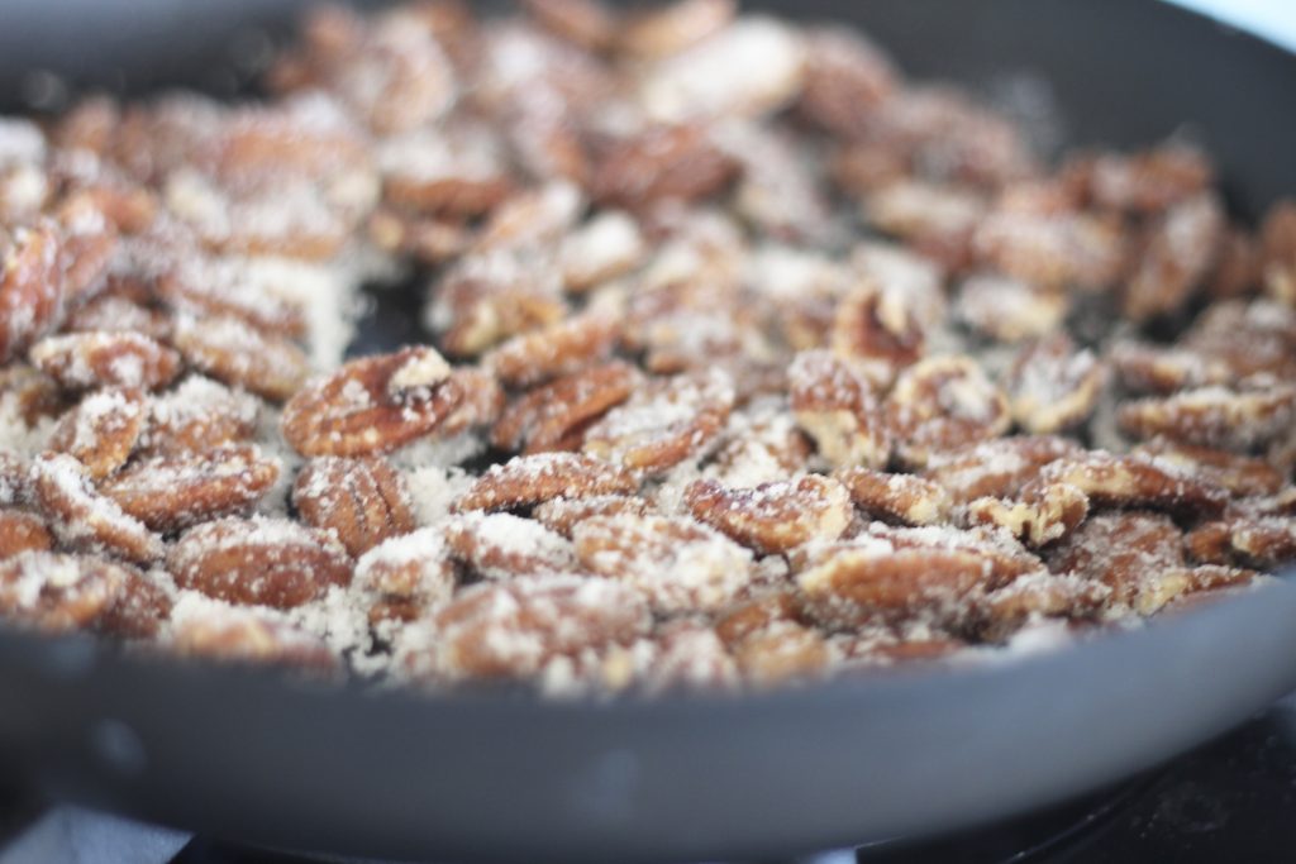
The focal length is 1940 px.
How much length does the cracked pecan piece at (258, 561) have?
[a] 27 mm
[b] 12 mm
a
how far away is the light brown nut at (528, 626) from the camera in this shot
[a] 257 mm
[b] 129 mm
a
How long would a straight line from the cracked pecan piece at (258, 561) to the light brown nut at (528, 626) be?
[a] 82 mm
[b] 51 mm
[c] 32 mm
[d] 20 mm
b
